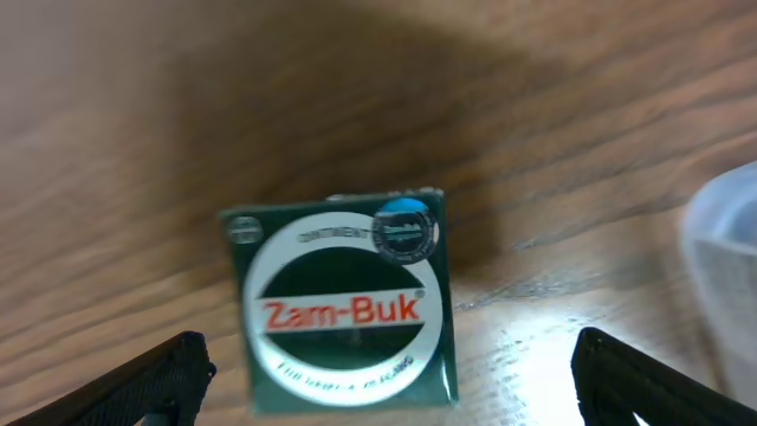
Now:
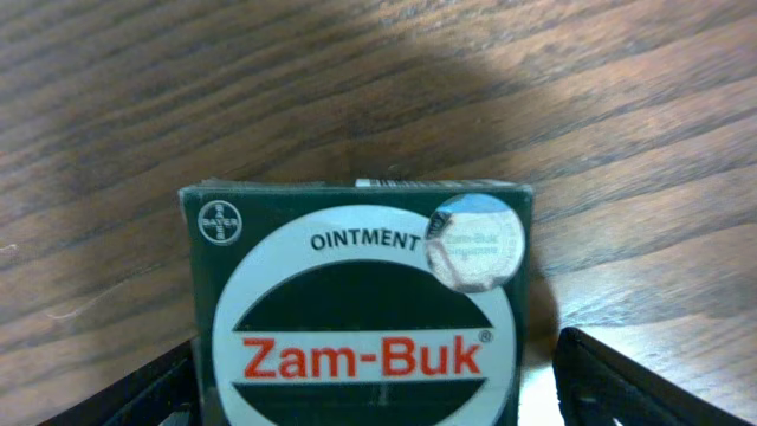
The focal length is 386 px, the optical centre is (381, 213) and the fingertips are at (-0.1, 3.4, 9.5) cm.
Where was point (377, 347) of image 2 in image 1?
[348, 304]
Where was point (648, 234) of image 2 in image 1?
[559, 226]
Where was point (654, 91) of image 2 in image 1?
[551, 120]
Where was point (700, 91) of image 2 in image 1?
[587, 118]
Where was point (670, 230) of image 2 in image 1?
[575, 222]
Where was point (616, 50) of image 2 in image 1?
[519, 92]
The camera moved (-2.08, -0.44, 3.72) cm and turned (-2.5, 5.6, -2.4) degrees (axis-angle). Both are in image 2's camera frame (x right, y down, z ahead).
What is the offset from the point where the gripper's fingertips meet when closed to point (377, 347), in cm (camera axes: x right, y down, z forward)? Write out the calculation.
Same point in image 1: (348, 304)
Lens distortion: small
Without the rotation = (348, 304) rotated by (2.5, -5.6, 2.4) degrees = (307, 285)
Shift in x = 307 - 377 = -70 px
Pixels from centre = 307 - 381 = -74 px
Depth = (focal length * move right - pixels from centre * move ahead) / shift = (386 * (-2.08) - (-74) * 3.72) / (-70) = (-802.88 - (-275.28)) / (-70) = -527.6 / (-70) = 7.5 cm
Right of the camera = (x - centre x) * depth / focal length = (377 - 381) * 7.5 / 386 = -0.1 cm
Down from the camera = (y - centre y) * depth / focal length = (347 - 213) * 7.5 / 386 = 2.6 cm
Offset = (right, down, depth) - fingertips = (-0.1, 2.6, 7.5) - (-0.1, 3.4, 9.5) = (0.0, -0.8, -2.0) cm
Would closing now pinch that exact spot? maybe
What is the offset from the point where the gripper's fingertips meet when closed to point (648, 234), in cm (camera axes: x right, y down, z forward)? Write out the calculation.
Same point in image 1: (559, 226)
Lens distortion: small
Without the rotation = (559, 226) rotated by (2.5, -5.6, 2.4) degrees = (515, 215)
Shift in x = 515 - 648 = -133 px
Pixels from centre = 515 - 381 = 134 px
Depth = (focal length * move right - pixels from centre * move ahead) / shift = (386 * (-2.08) - 134 * 3.72) / (-133) = (-802.88 - 498.48) / (-133) = -1301.36 / (-133) = 9.8 cm
Right of the camera = (x - centre x) * depth / focal length = (648 - 381) * 9.8 / 386 = 6.8 cm
Down from the camera = (y - centre y) * depth / focal length = (234 - 213) * 9.8 / 386 = 0.5 cm
Offset = (right, down, depth) - fingertips = (6.8, 0.5, 9.8) - (-0.1, 3.4, 9.5) = (6.9, -2.9, 0.3) cm
Would closing now pinch that exact spot? no
